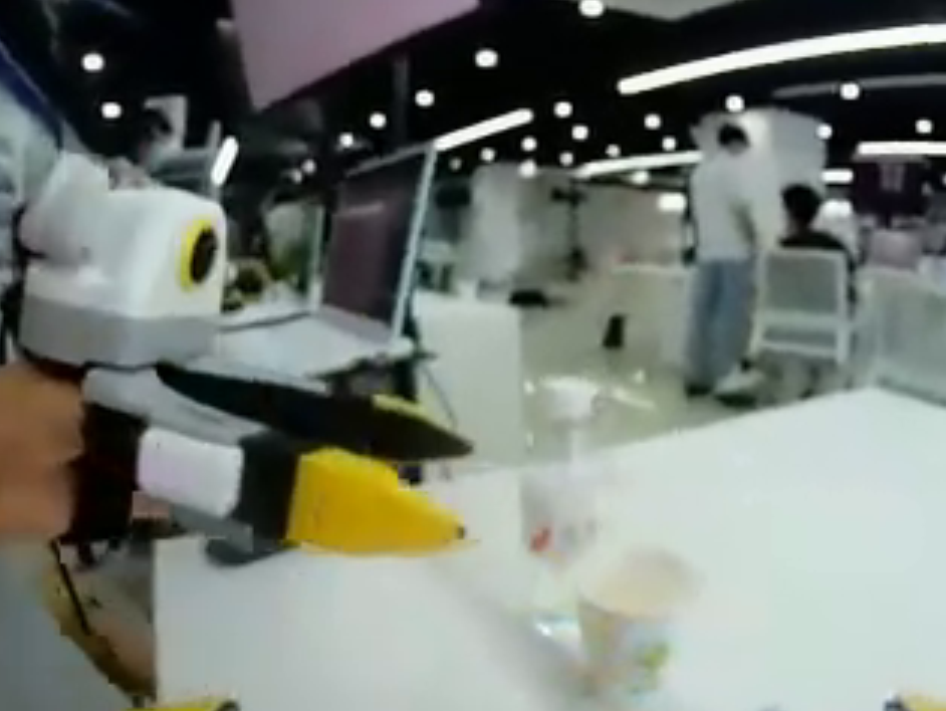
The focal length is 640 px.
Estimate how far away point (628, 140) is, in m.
5.167
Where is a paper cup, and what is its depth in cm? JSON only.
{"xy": [625, 610], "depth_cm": 33.2}
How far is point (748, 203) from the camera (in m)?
3.390
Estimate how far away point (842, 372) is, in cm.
273.5
